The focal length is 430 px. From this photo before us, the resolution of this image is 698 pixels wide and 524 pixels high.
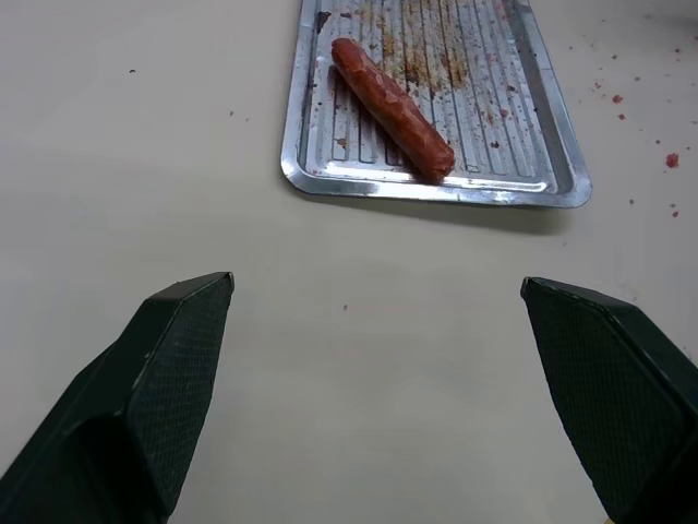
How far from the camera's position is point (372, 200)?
0.169m

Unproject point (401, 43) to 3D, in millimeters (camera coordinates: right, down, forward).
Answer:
(29, -116, 224)

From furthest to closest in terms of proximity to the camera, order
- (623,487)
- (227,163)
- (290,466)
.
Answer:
1. (227,163)
2. (290,466)
3. (623,487)

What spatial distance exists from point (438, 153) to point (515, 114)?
2.59 inches

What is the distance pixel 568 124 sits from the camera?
201mm

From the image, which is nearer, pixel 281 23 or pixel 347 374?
pixel 347 374

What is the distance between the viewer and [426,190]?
17.4 centimetres

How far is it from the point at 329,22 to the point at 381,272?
0.148 meters

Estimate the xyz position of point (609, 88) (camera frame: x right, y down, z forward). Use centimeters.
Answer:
(14.3, -9.6, 23.0)

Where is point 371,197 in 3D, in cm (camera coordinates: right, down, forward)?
(0.9, -2.6, 16.8)

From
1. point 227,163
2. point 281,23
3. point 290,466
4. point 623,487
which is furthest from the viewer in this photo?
point 281,23

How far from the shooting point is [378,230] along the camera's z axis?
16.0cm

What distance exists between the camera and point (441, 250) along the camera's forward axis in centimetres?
15.9

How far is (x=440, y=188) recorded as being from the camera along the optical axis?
175 mm

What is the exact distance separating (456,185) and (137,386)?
0.496 feet

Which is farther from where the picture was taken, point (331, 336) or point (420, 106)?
point (420, 106)

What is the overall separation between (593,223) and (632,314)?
0.406ft

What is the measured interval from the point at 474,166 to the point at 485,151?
1.2 cm

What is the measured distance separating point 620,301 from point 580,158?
0.448 ft

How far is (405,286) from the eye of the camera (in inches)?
5.87

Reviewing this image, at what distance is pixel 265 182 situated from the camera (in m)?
0.166

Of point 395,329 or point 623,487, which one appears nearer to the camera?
point 623,487

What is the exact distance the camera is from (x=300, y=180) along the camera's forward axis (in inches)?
6.59
